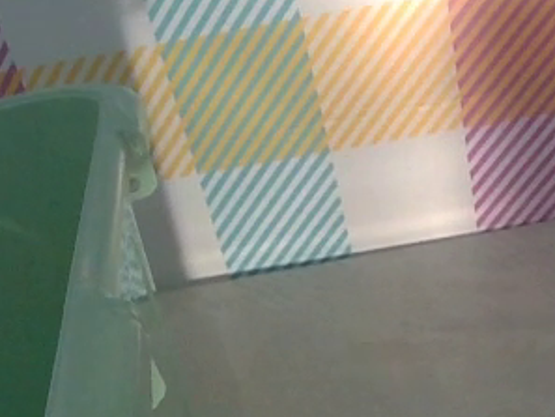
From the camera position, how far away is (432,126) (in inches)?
18.06

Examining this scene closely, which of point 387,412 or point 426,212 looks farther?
point 426,212

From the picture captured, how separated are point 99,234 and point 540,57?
33.4cm

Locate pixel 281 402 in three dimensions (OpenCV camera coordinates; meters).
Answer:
(0.003, 0.103, 0.396)

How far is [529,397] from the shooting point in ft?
1.15

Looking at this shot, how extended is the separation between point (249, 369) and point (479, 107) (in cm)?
21.1

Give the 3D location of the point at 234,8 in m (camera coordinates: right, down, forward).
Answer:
(-0.024, -0.118, 0.437)

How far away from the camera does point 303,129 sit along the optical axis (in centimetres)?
46.9

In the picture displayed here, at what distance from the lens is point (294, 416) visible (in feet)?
1.26

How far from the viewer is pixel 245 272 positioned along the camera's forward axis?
0.52 meters

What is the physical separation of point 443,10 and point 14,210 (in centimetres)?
25.9

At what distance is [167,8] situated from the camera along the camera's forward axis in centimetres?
44.1

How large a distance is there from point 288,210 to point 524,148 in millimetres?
161

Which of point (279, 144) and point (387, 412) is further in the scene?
point (279, 144)

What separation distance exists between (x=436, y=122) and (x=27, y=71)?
0.826 feet

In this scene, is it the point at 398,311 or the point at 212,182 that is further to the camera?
the point at 212,182

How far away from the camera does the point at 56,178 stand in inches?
12.19

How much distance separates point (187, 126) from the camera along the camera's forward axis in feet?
1.56

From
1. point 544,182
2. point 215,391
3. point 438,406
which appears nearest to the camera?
point 438,406

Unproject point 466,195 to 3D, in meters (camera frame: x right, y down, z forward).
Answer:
(0.126, -0.009, 0.479)

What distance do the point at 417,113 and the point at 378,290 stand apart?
0.377 feet

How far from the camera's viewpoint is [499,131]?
0.46 metres

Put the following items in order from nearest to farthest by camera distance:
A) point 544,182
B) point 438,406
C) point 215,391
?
point 438,406
point 215,391
point 544,182
